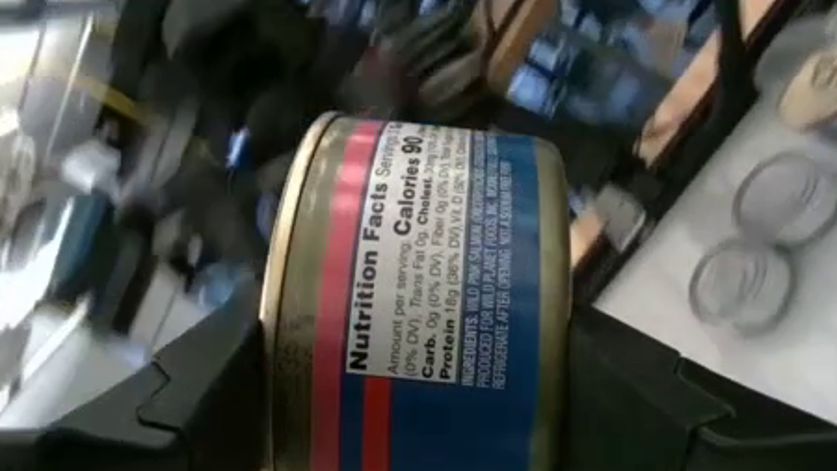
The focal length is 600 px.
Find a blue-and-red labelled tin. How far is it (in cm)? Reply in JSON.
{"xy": [413, 324], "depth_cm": 8.5}
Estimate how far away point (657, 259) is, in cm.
71.9
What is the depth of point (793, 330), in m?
0.51
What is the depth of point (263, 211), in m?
0.27
